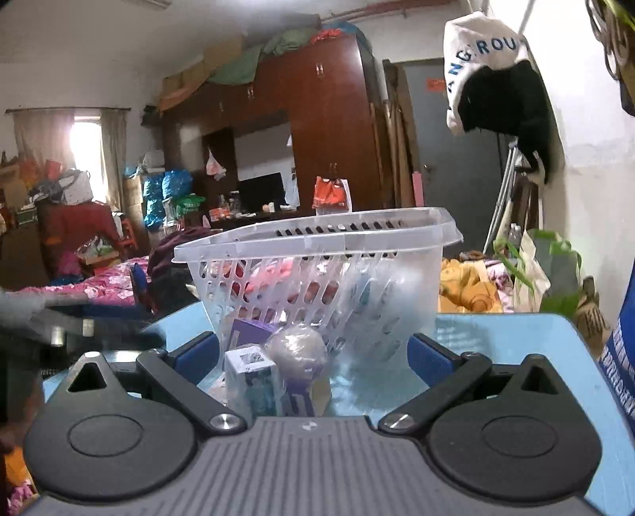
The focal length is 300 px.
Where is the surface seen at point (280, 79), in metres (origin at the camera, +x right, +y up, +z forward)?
(-0.333, 1.791, 2.448)

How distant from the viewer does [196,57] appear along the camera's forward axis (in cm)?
301.8

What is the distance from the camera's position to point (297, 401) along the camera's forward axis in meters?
0.190

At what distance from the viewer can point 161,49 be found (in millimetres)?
2675

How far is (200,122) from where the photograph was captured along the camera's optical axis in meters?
2.997

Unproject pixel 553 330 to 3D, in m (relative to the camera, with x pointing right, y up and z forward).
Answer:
(0.263, -0.071, 0.243)

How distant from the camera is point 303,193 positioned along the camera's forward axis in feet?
8.868

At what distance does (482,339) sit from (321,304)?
0.173m

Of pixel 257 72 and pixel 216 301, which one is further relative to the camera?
pixel 257 72

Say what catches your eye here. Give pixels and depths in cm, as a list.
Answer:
- white bag (476, 52): 90.6 cm

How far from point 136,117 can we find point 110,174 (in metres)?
0.951

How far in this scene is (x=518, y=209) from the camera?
1422mm

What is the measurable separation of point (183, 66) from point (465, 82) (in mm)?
3877

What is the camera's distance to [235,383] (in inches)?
6.78

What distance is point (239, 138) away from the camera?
3.360 metres

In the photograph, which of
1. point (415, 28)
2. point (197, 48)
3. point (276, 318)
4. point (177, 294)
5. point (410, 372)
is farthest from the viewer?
point (197, 48)

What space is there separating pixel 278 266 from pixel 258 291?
37 millimetres

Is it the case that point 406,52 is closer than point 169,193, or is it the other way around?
point 406,52
